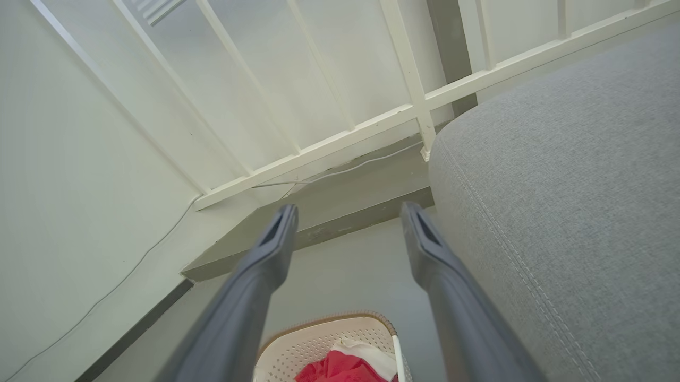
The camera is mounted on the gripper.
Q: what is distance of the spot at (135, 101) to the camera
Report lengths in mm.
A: 774
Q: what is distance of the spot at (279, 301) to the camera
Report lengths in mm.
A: 732
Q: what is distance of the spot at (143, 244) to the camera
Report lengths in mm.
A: 870
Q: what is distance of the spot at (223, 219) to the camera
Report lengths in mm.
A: 1024
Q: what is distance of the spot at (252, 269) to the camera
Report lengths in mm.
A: 76
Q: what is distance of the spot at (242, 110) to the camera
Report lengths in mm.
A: 825
